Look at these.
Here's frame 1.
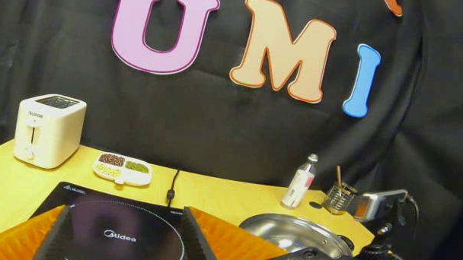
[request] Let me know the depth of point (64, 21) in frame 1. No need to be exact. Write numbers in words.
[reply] fifty-five centimetres
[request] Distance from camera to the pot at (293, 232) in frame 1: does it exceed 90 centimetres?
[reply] no
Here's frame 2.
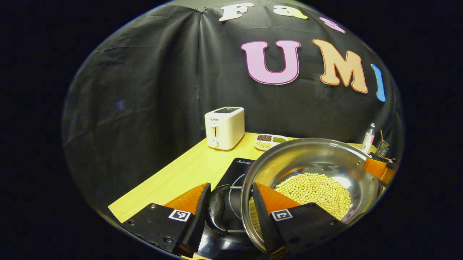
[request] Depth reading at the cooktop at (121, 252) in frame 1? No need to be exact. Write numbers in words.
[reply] twenty-seven centimetres
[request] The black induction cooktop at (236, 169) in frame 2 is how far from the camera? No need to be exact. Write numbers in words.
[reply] twenty-eight centimetres
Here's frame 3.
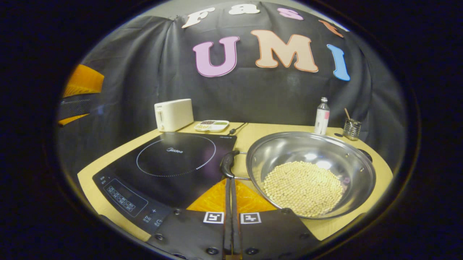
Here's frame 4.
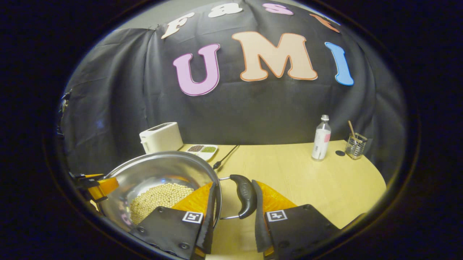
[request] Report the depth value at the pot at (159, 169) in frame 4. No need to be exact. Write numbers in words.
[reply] twenty-two centimetres
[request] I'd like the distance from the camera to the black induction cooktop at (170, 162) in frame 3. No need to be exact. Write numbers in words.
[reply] twenty centimetres
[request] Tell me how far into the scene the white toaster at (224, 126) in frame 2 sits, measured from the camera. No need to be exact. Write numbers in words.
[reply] forty-two centimetres
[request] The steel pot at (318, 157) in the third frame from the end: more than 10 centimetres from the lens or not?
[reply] yes
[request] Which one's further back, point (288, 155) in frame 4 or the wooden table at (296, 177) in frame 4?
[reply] point (288, 155) in frame 4
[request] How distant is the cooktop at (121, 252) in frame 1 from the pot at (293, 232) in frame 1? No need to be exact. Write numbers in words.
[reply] thirty-four centimetres
